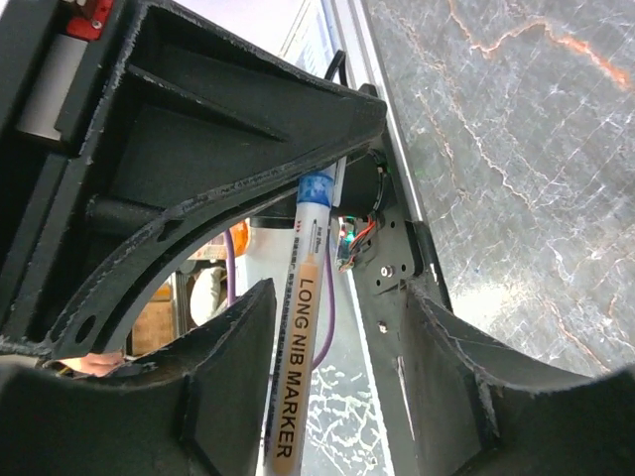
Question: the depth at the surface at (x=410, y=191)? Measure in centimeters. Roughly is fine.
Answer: 37 centimetres

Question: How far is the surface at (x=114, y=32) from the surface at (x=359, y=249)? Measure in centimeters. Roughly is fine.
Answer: 33 centimetres

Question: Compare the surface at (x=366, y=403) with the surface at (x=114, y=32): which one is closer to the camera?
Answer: the surface at (x=114, y=32)

